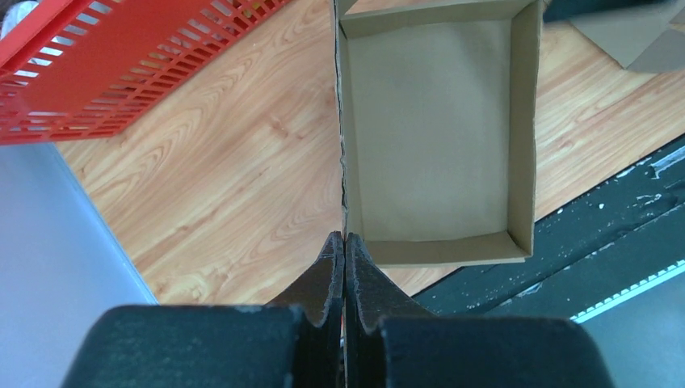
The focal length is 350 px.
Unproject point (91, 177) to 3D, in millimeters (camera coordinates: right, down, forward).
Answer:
(-404, -31, 542)

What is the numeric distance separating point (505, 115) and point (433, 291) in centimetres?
23.1

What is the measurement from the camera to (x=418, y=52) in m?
0.390

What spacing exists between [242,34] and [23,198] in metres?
0.412

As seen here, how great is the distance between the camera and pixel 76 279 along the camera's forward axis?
1.668 feet

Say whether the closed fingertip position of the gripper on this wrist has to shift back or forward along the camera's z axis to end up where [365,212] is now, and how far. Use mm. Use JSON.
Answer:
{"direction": "forward", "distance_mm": 289}

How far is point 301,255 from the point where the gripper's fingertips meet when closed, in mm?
347

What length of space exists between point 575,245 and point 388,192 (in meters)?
0.229

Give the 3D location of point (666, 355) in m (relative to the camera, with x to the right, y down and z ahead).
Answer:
(0.366, 0.182, 0.399)

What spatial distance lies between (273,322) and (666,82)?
0.513m

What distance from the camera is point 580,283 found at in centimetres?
40.9

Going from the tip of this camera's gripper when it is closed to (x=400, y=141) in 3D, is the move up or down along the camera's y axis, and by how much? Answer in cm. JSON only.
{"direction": "up", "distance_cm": 8.4}

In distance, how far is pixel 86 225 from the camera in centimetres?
56.0

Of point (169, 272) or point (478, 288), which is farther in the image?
point (169, 272)

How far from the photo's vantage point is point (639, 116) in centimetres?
38.5

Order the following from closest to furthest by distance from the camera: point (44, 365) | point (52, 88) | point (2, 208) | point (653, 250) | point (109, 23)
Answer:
point (109, 23)
point (52, 88)
point (653, 250)
point (44, 365)
point (2, 208)

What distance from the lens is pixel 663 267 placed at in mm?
390

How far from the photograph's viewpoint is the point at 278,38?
0.460m

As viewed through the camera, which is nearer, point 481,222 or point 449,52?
point 449,52

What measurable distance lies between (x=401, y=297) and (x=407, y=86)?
358 millimetres

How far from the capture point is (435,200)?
0.425 metres

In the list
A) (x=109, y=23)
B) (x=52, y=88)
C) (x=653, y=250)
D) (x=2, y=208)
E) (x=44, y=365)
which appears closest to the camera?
(x=109, y=23)

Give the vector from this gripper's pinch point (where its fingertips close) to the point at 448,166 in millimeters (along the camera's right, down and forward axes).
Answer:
(120, -54, 265)

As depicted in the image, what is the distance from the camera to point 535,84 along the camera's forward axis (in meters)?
0.343

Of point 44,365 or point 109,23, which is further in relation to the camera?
point 44,365

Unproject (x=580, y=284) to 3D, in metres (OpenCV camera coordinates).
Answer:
(0.274, 0.104, 0.409)

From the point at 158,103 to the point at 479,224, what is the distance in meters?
0.475
